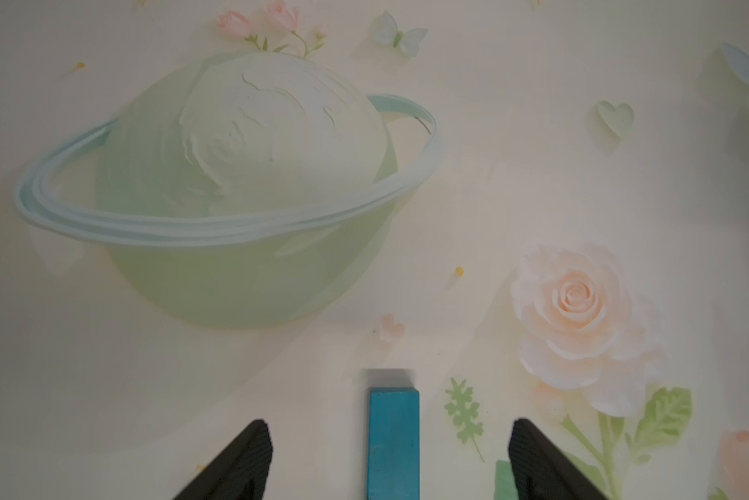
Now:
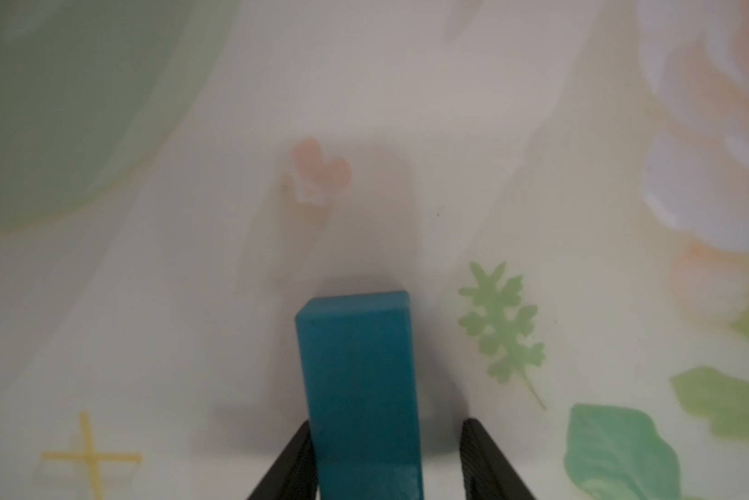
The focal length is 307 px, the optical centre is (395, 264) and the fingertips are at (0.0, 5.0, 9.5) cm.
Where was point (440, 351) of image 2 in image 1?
[432, 420]
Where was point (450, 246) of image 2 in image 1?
[441, 369]
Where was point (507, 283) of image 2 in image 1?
[466, 390]
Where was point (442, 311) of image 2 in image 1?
[436, 400]
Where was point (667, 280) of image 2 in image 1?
[533, 397]
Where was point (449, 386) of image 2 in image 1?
[435, 441]
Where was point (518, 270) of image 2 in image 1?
[471, 384]
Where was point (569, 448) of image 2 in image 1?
[496, 489]
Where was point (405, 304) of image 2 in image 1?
[418, 394]
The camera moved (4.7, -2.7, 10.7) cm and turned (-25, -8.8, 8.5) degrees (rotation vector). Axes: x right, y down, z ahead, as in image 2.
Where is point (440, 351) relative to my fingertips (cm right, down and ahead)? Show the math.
In image 1: (432, 420)
Lens distortion: small, but non-square pixels can throw off triangulation
Depth by eye: about 9.2 cm
Right of the camera: about 1.4 cm
Down from the camera: about 2.4 cm
Offset = (right, down, depth) - fingertips = (1.4, 2.4, 9.2) - (0.0, 5.0, 9.5) = (1.4, -2.6, -0.3) cm
Between the fingers? no
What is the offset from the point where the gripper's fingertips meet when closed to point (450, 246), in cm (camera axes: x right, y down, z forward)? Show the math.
In image 1: (441, 369)
Lens distortion: small
Corrected for the turn = (441, 369) rotated by (25, 8.8, -8.5) degrees = (493, 221)
Parallax in x = 493 - 450 = 43 px
Pixels from centre = 493 - 395 = 98 px
Depth = (focal length * move right - pixels from centre * move ahead) / parallax = (307 * 4.7 - 98 * 10.7) / 43 = (1442.9 - 1048.6) / 43 = 394.3 / 43 = 9.2 cm
Right of the camera = (x - centre x) * depth / focal length = (450 - 395) * 9.2 / 307 = 1.6 cm
Down from the camera = (y - centre y) * depth / focal length = (246 - 264) * 9.2 / 307 = -0.5 cm
Offset = (right, down, depth) - fingertips = (1.6, -0.5, 9.2) - (0.0, 5.0, 9.5) = (1.6, -5.5, -0.3) cm
Between the fingers? no
